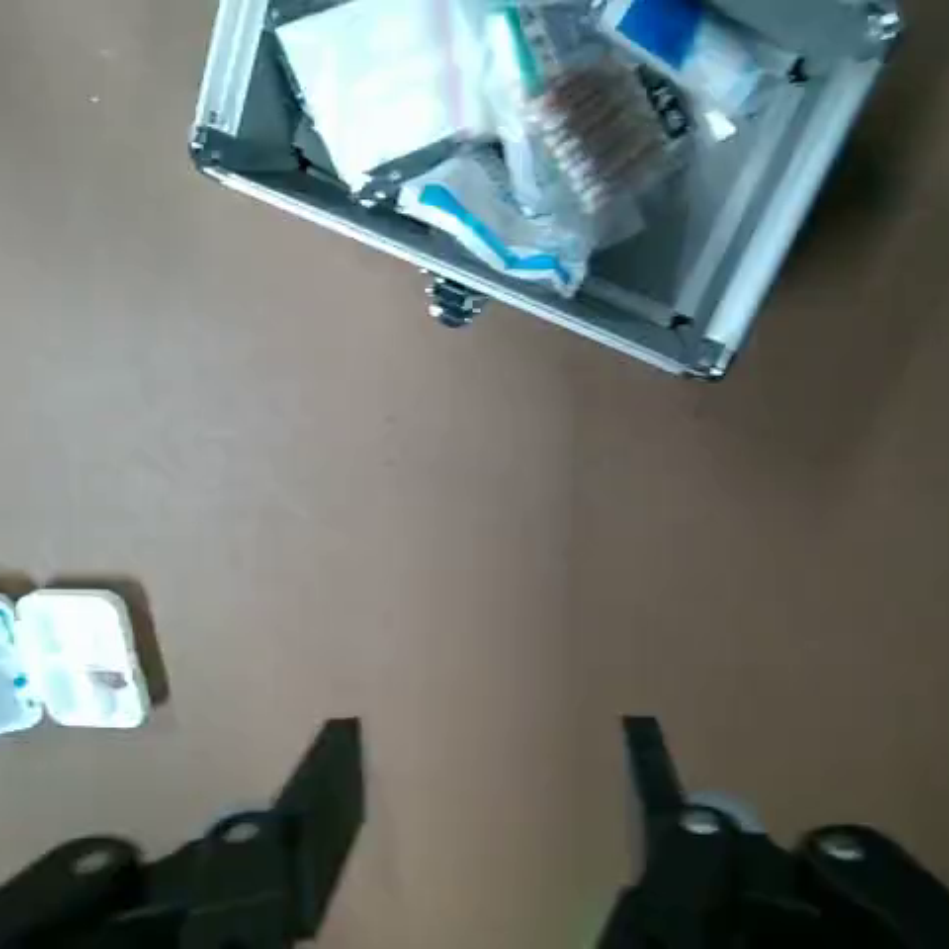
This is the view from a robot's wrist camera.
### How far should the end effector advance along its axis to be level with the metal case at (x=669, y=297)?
29.9 cm

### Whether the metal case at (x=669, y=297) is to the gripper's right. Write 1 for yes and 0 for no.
1

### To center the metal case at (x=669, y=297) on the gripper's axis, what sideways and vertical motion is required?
right 8.2 cm and up 12.4 cm

